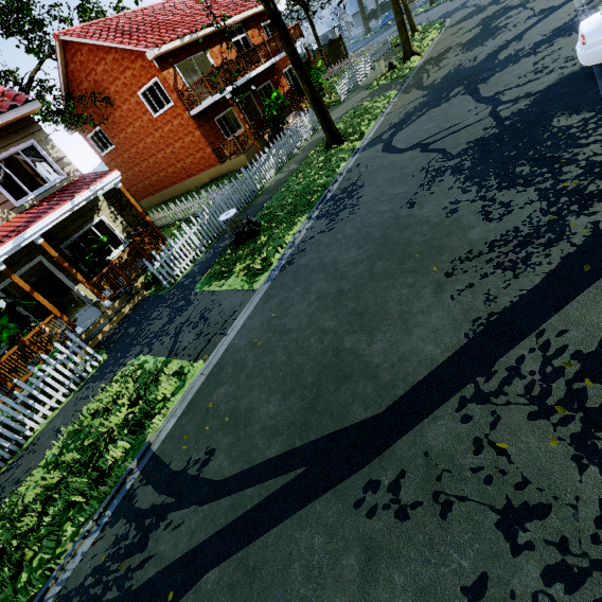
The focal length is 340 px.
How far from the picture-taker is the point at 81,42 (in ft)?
59.2

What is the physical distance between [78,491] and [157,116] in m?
19.8

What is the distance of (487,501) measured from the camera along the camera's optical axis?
314 cm

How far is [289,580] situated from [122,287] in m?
11.2

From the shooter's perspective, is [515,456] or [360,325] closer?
[515,456]

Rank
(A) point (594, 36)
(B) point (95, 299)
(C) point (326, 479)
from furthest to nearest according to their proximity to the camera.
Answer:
(B) point (95, 299) → (A) point (594, 36) → (C) point (326, 479)

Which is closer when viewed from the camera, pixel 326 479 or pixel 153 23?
pixel 326 479

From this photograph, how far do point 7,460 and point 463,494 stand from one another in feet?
31.7

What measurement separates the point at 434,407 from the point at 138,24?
24.5 meters

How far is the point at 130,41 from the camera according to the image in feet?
54.7

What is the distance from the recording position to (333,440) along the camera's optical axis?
4.36 m

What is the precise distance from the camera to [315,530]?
3668 mm

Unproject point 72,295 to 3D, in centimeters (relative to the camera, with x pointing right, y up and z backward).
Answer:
(-1014, 25, -1508)

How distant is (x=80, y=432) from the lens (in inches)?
286

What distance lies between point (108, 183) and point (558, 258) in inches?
490

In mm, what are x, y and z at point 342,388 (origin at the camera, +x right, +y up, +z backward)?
(604, -1266, -4900)

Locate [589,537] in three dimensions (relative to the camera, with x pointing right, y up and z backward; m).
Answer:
(2.28, -1.87, -2.67)

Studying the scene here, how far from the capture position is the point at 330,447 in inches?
169

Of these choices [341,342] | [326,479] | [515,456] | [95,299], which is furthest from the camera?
[95,299]

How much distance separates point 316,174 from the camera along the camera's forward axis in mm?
12883

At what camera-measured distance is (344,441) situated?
4271 mm

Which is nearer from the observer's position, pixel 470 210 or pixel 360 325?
pixel 360 325

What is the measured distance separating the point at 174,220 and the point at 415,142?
12.1 metres
